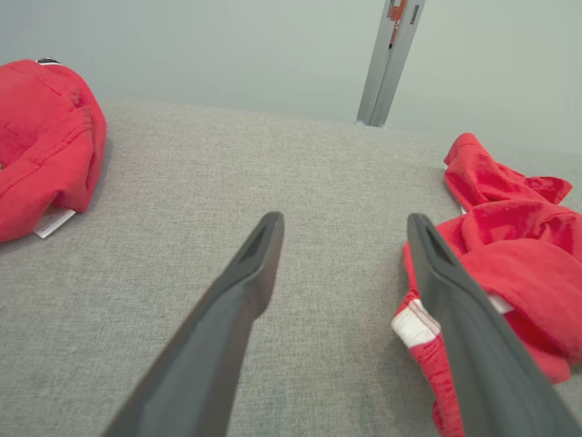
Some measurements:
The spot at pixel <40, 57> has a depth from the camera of 64.7 centimeters.
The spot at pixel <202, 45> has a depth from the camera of 62.6 centimeters.
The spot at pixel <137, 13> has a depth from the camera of 59.1 centimeters.
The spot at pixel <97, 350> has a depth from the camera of 18.4 centimeters.
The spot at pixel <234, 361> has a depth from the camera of 7.2 centimeters.
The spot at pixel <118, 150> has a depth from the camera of 31.4 centimeters.
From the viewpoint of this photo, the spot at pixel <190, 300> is 20.6 centimeters away.
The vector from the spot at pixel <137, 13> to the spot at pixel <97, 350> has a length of 63.3 centimeters.
